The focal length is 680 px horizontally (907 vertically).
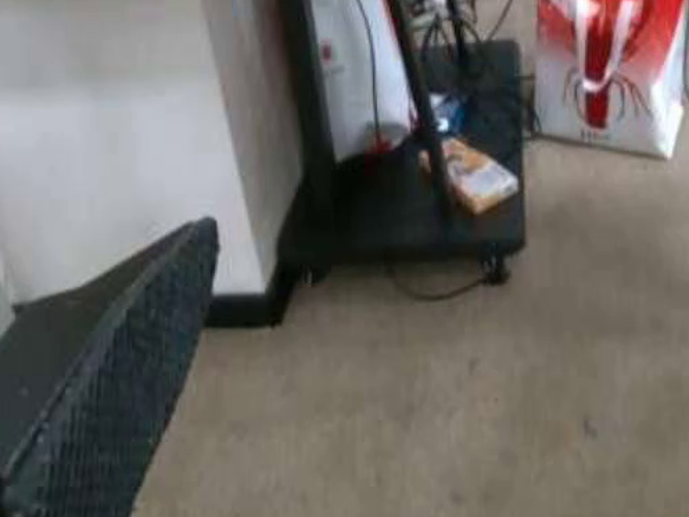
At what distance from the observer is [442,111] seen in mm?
1305

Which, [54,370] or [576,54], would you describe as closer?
[54,370]

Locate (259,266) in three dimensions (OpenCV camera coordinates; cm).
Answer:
(-12.8, 1.0, 107.5)

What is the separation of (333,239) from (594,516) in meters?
0.527

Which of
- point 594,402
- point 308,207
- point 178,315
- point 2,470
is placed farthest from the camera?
point 308,207

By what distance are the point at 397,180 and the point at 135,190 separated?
16.84 inches

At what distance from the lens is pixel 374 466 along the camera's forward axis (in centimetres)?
87.6

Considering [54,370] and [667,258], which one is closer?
[54,370]

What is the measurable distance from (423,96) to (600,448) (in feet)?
1.504

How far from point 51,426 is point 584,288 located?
103.0cm

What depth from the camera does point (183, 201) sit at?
1.039 metres

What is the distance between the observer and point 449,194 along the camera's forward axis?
42.75 inches

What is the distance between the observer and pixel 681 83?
1.269m

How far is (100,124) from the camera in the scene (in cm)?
100.6

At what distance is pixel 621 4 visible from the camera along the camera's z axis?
3.766ft

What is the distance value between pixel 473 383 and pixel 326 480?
0.225 meters

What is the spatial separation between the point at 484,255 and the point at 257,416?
0.387m

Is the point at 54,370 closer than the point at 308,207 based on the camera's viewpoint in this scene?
Yes

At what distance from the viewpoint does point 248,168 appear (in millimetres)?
1031

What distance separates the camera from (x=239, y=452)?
0.939 metres

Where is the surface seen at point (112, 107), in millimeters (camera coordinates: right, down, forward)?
(-323, -160, 991)

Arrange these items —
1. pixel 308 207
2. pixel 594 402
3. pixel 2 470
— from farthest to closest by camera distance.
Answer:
pixel 308 207 → pixel 594 402 → pixel 2 470

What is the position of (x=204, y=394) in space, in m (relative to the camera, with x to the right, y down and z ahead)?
(-0.201, 0.149, 1.027)
